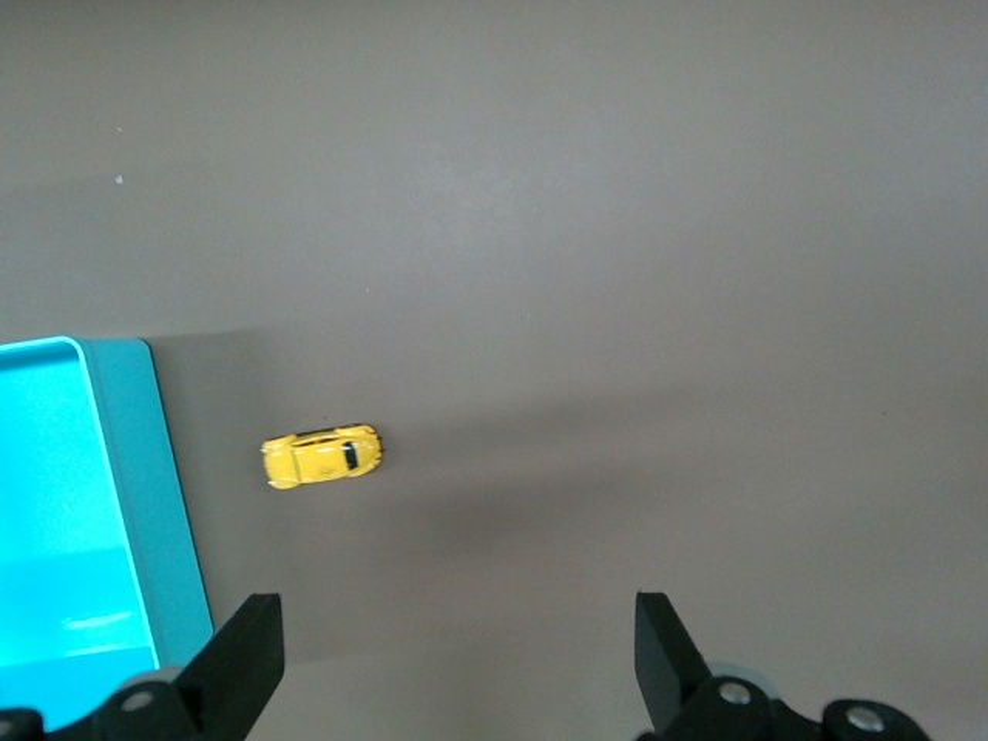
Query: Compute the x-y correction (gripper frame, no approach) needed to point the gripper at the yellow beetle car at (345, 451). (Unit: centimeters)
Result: It's 13 centimeters to the left and 4 centimeters down in the gripper's frame.
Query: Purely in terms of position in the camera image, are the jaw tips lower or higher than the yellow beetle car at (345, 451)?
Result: The jaw tips are lower in the camera image.
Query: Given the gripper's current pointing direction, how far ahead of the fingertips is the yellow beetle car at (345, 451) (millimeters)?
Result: Around 365 millimeters to go.
